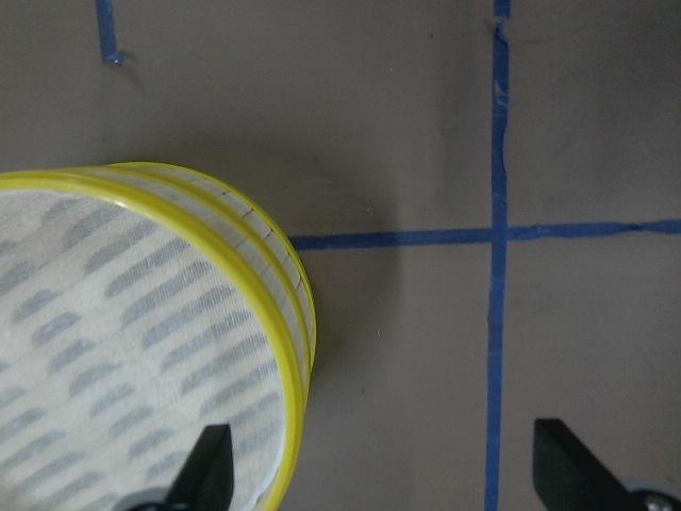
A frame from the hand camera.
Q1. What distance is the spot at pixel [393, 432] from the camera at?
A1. approx. 359 mm

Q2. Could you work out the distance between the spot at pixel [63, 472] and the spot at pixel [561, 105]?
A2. approx. 362 mm

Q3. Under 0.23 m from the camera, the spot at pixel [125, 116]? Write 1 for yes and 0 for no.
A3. 0

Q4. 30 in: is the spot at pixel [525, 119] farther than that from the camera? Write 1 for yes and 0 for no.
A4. 0

